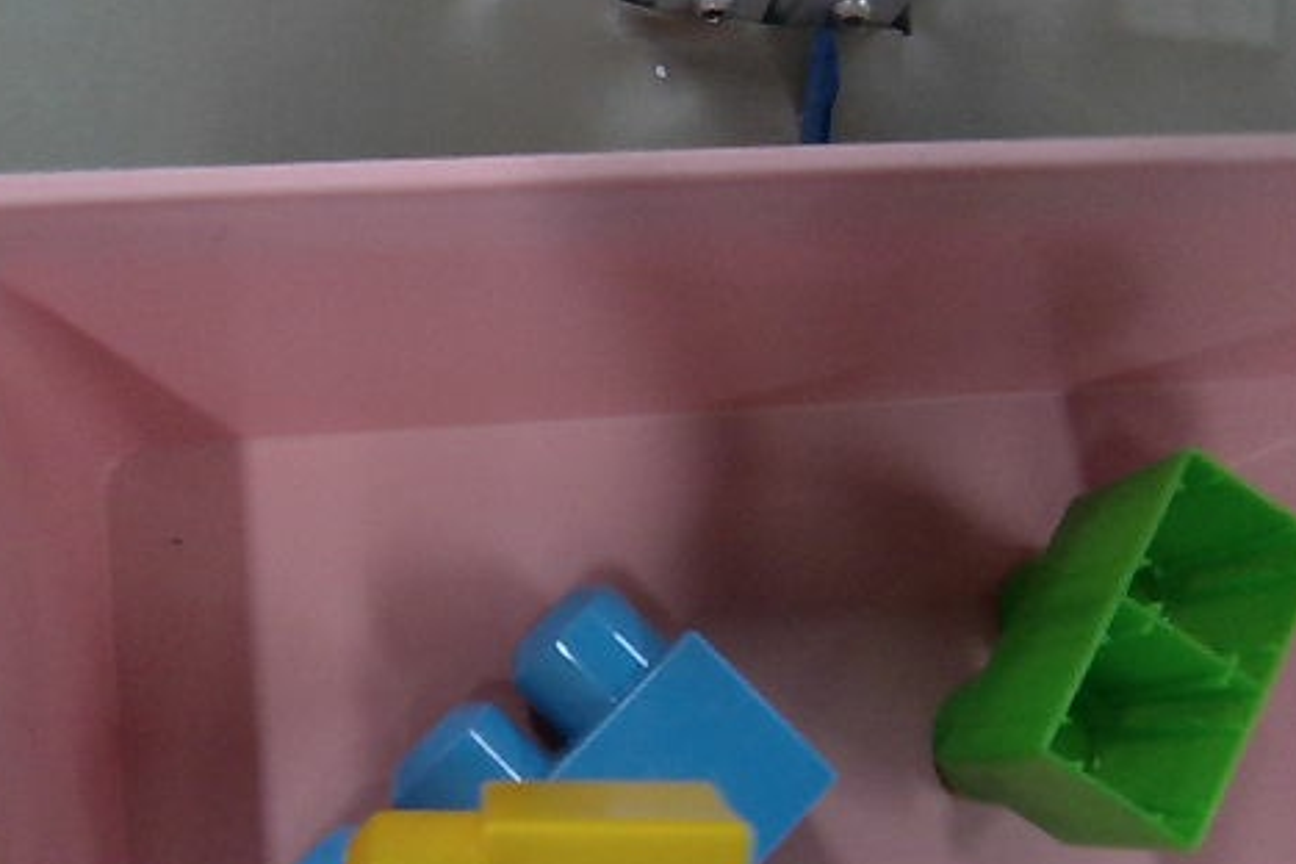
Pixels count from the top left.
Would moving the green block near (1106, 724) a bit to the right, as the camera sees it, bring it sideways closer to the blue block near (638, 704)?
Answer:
no
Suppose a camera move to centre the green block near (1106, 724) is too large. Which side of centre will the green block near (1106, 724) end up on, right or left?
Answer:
left
